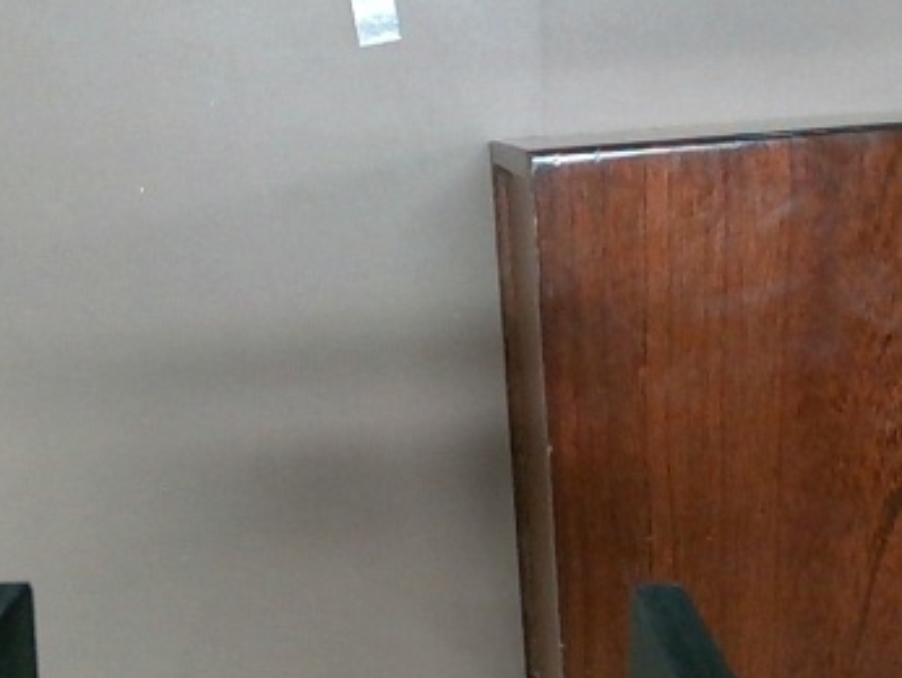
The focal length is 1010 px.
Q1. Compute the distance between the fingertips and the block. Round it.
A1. 29 centimeters in a straight line.

